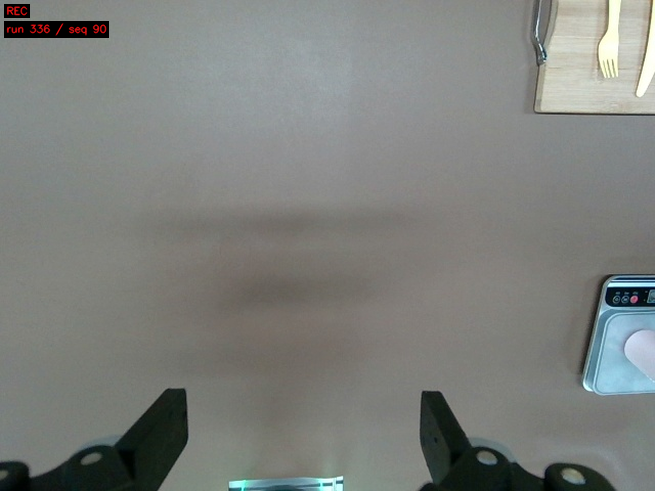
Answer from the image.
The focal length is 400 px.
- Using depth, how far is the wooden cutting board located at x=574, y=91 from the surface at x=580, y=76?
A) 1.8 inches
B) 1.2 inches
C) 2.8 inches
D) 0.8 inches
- D
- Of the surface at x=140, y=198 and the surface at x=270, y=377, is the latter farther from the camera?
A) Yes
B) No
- A
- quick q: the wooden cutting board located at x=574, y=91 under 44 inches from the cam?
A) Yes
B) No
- A
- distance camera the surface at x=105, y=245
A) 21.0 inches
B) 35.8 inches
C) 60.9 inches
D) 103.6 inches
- A
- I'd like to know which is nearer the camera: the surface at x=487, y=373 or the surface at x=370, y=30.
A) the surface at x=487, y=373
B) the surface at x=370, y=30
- B
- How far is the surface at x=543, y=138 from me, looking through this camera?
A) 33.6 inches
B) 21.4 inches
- B
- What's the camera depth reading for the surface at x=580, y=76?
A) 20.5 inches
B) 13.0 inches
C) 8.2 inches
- A
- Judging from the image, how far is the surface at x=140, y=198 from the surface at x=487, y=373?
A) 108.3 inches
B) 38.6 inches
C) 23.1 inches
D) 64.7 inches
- C
